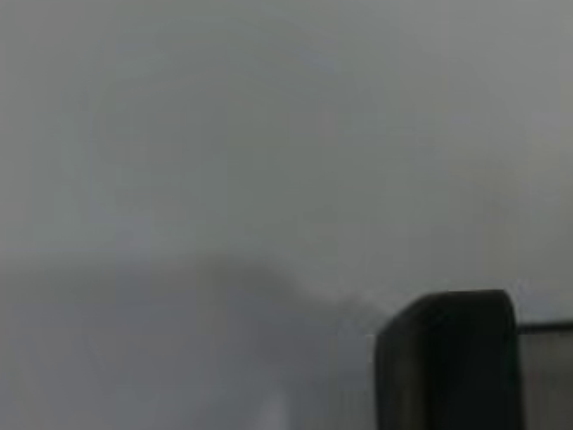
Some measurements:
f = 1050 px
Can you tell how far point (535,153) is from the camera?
10.1 inches
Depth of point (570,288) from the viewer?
9.8 inches
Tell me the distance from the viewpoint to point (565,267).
9.8 inches
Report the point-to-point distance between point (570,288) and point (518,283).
0.5 inches
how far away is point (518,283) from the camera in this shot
9.8 inches
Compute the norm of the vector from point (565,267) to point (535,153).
1.1 inches
